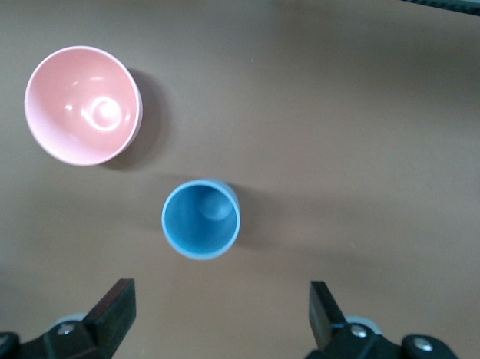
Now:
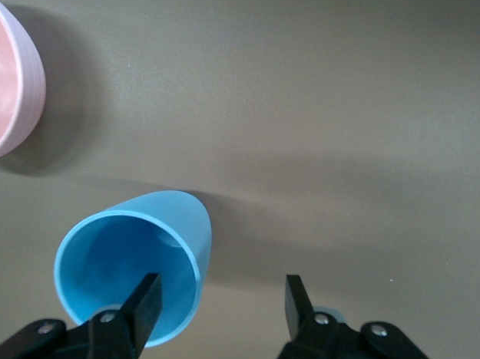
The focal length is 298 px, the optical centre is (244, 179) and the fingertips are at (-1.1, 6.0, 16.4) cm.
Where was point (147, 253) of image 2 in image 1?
[199, 218]
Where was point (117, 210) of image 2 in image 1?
[197, 181]
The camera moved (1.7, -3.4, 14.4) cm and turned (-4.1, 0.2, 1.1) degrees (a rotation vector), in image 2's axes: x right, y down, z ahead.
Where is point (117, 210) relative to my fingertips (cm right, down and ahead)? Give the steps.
Same point in image 1: (197, 181)
Lens distortion: small
With the camera's turn undone = (197, 181) rotated by (4.1, -0.2, -1.1) degrees = (196, 161)
Parallax in x = 196 - 117 = 79 px
Pixels from centre = 196 - 244 = -48 px
Depth = (focal length * move right - pixels from centre * move ahead) / parallax = (298 * 1.7 - (-48) * 14.4) / 79 = (506.6 - (-691.2)) / 79 = 1197.8 / 79 = 15.2 cm
Right of the camera = (x - centre x) * depth / focal length = (117 - 244) * 15.2 / 298 = -6.5 cm
Down from the camera = (y - centre y) * depth / focal length = (210 - 179) * 15.2 / 298 = 1.6 cm
From the fingertips = (right, down, depth) - fingertips = (-6.5, 1.6, 15.2) - (-1.1, 6.0, 16.4) = (-5.4, -4.4, -1.2) cm
Is that point where the fingertips would close? no
